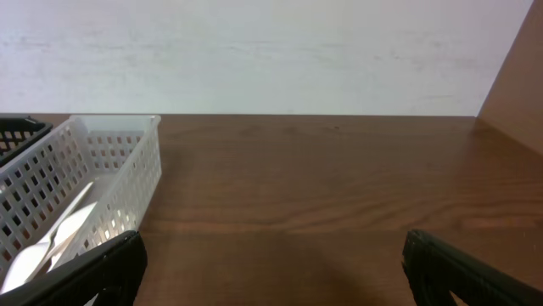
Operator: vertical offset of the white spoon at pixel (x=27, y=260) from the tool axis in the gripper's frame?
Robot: 5.3 inches down.
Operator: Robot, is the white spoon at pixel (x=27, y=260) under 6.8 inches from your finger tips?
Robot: No.
